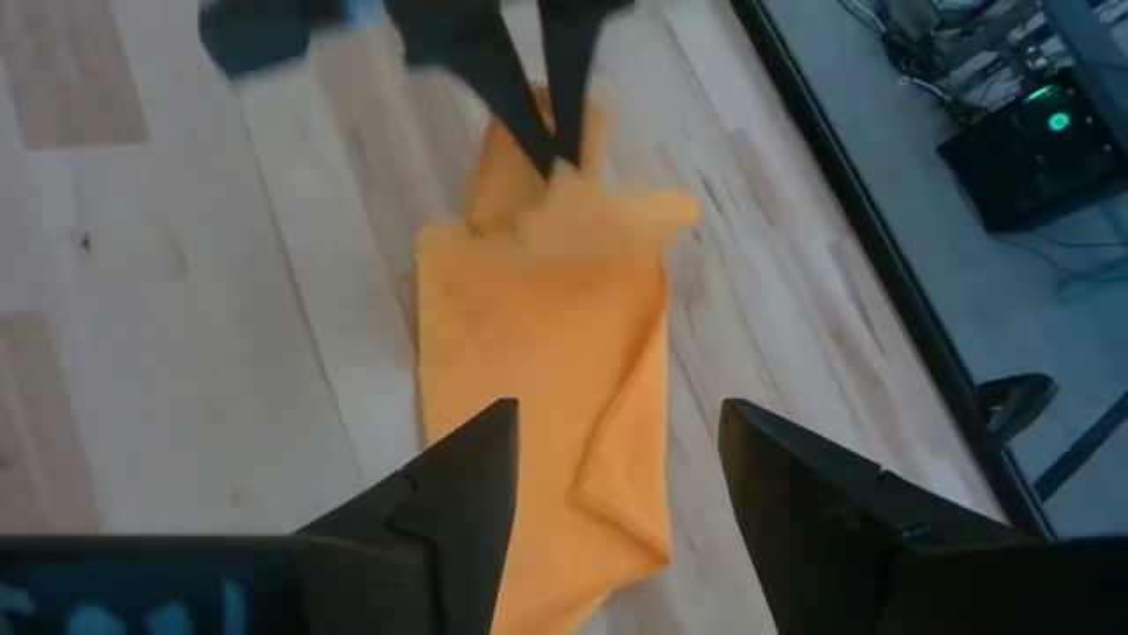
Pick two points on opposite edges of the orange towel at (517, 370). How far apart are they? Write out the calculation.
True size: about 14.5 cm
Endpoints: (419, 363), (667, 382)
Apparent size = sqrt((667 - 419)^2 + (382 - 363)^2) = 249 px
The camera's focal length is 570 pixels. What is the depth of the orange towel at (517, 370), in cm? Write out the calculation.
Depth = focal length * true size / apparent size = 570 * 14.5 / 249 = 33.2 cm
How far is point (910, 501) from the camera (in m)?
0.065
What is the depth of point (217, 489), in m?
0.237
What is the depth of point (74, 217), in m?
0.250
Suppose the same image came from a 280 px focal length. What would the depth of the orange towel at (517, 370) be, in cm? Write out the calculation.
Depth = focal length * true size / apparent size = 280 * 14.5 / 249 = 16.3 cm
